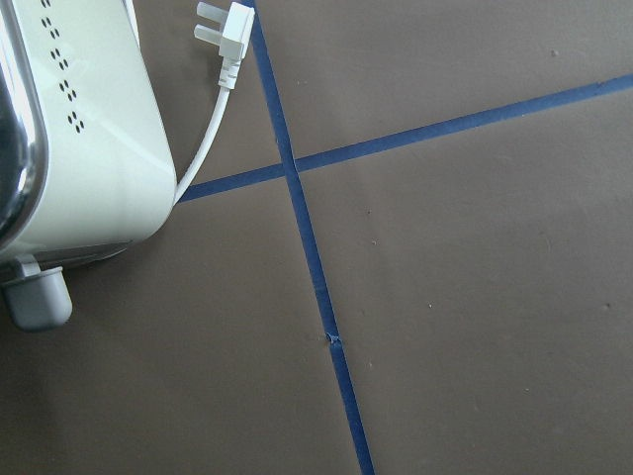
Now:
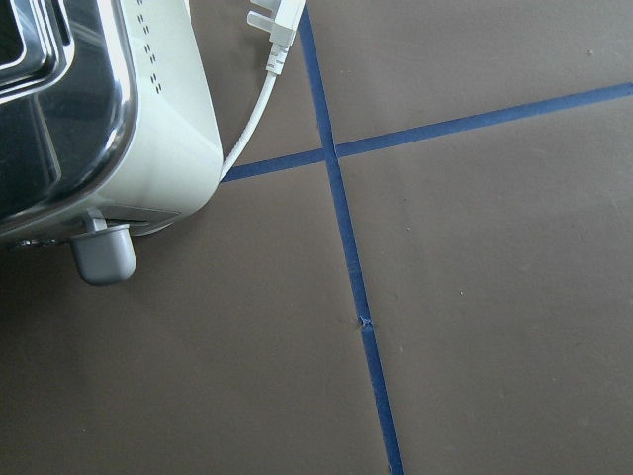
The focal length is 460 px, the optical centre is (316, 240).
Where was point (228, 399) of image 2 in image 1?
[197, 422]
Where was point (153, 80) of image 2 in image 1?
[72, 119]
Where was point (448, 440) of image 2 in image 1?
[422, 455]
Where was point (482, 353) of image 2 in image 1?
[453, 366]
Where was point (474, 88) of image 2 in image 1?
[435, 95]
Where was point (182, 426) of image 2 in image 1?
[152, 451]
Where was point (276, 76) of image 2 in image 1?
[229, 91]
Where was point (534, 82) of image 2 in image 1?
[497, 86]
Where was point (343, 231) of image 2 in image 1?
[307, 247]
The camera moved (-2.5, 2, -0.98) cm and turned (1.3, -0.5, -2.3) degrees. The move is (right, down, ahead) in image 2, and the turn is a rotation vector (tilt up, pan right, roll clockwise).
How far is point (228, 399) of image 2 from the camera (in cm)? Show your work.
Match in image 1: (197, 422)
Lens distortion: small
Corrected for the turn = (197, 422) rotated by (-1.3, 0.5, 2.3) degrees = (193, 429)
Disparity in x = 193 − 228 = -35 px
Pixels from centre = 193 − 316 = -123 px
Depth = (focal length × move right − pixels from centre × move ahead) ÷ disparity = (460 × (-2.5) − (-123) × (-0.98)) ÷ (-35) = (-1150 − 120.54) ÷ (-35) = -1270.54 ÷ (-35) = 36.3 cm
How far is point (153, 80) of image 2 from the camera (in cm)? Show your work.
Match in image 1: (72, 119)
Lens distortion: small
Corrected for the turn = (72, 119) rotated by (-1.3, 0.5, 2.3) degrees = (83, 121)
Disparity in x = 83 − 153 = -70 px
Pixels from centre = 83 − 316 = -233 px
Depth = (focal length × move right − pixels from centre × move ahead) ÷ disparity = (460 × (-2.5) − (-233) × (-0.98)) ÷ (-70) = (-1150 − 228.34) ÷ (-70) = -1378.34 ÷ (-70) = 19.7 cm
